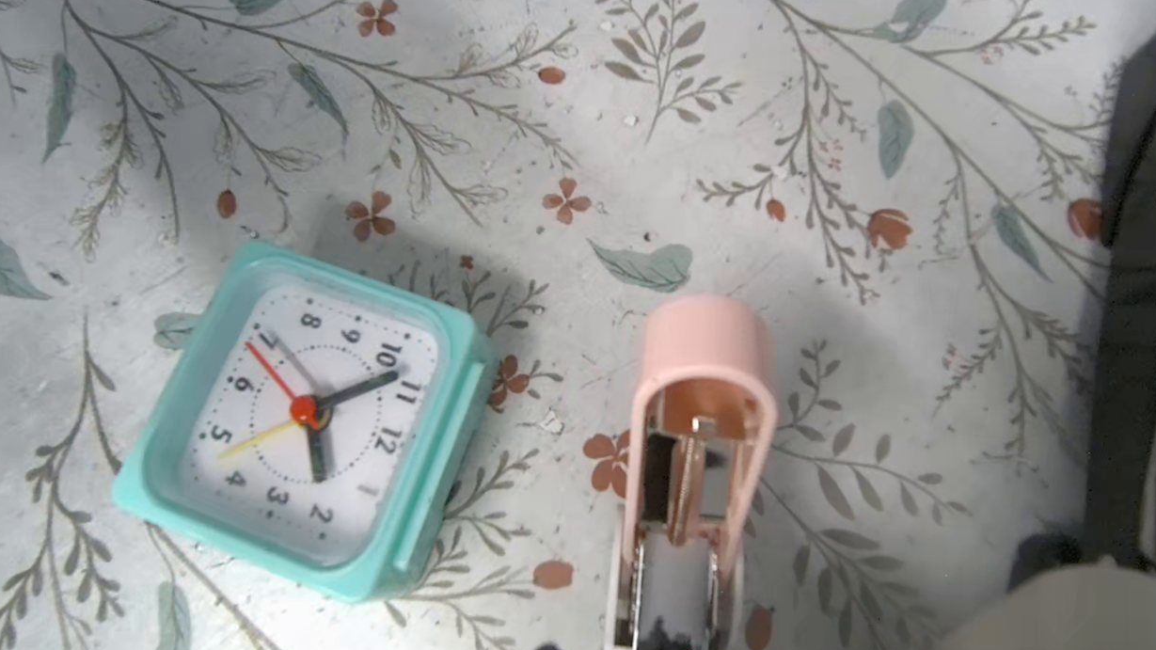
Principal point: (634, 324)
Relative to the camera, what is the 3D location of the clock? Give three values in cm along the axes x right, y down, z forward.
(-6.2, 1.8, 13.6)

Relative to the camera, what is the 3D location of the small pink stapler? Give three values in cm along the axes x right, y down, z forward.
(1.6, 1.4, 10.1)

